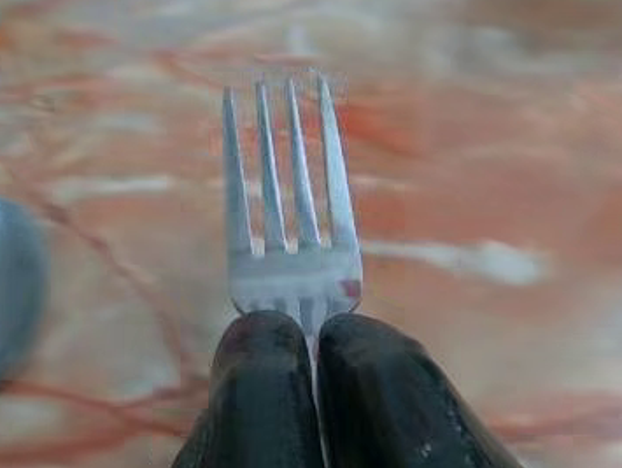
### Which is the more faraway one, the surface at (x=125, y=90) or the fork at (x=295, y=279)?
the surface at (x=125, y=90)

### Which is the more faraway one, the surface at (x=148, y=419) or the surface at (x=584, y=225)?
the surface at (x=584, y=225)

### Which is the more faraway one, the surface at (x=128, y=21) or the surface at (x=146, y=265)?
the surface at (x=128, y=21)

### Report the depth value at the surface at (x=466, y=195). Give it in inches. No need to be exact.
8 inches

### I want to know how far the surface at (x=163, y=204) is from the camera. Give it in inches. No need to be exact.
8 inches

### From the surface at (x=128, y=21), how far is the surface at (x=146, y=265)? Give it in inches. No need to be exact.
7 inches

